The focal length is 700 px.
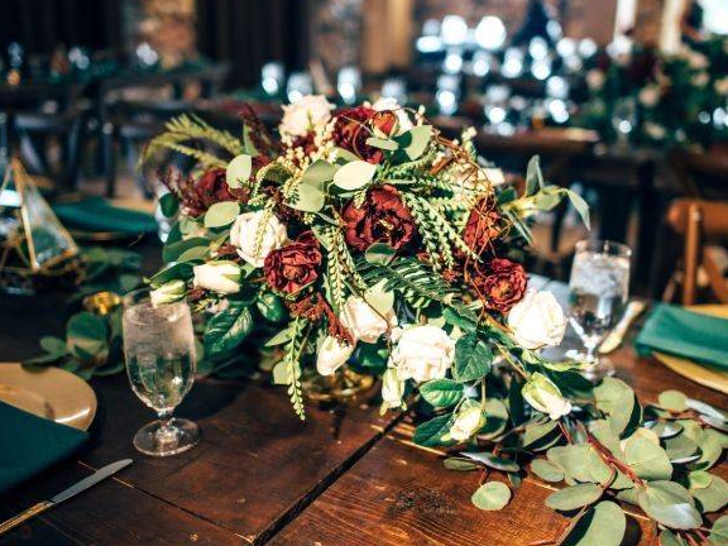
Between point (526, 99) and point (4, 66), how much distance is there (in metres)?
4.27

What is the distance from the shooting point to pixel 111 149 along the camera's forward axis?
283 centimetres

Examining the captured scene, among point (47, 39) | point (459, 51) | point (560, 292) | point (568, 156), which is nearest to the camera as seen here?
point (560, 292)

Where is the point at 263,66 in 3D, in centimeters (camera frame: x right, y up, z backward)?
(-123, 252, -850)

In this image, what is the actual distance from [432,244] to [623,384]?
0.30 meters

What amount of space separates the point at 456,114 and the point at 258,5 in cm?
537

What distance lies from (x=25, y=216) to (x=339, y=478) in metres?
0.83

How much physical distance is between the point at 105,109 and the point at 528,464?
4894mm

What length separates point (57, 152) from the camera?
664 centimetres

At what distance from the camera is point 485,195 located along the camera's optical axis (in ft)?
2.72

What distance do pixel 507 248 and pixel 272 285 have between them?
37cm

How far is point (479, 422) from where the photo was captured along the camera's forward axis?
75 centimetres

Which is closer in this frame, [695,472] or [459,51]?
[695,472]

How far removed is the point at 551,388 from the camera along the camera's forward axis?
0.76m

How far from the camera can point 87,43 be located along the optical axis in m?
6.79

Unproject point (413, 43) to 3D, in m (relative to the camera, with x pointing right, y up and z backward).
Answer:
(0.66, 3.03, -9.19)

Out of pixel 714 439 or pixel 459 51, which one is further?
pixel 459 51

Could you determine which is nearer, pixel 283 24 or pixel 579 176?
pixel 579 176

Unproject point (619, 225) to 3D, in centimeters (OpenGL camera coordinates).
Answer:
(120, 22, -325)

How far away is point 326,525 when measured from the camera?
0.71 meters

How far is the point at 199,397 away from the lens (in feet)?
3.11

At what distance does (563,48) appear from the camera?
7.81 m

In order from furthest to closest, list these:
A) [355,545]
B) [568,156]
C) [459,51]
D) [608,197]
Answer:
[459,51], [608,197], [568,156], [355,545]
